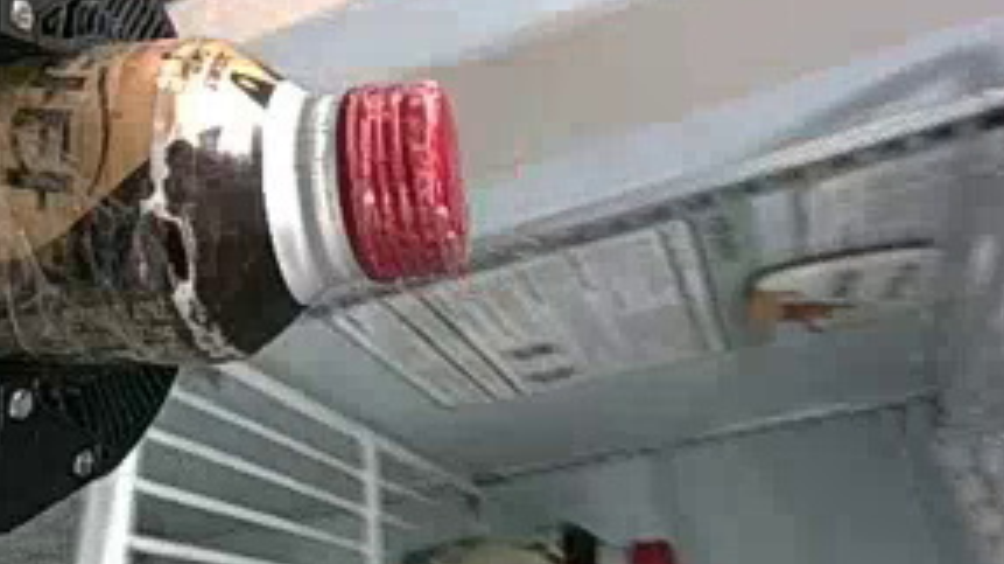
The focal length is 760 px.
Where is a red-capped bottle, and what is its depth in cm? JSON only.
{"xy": [110, 204], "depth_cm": 12.0}
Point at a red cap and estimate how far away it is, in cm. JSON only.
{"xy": [404, 197], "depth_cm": 11.9}
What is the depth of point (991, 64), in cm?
20.1
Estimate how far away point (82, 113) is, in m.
0.12
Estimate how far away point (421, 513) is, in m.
0.43
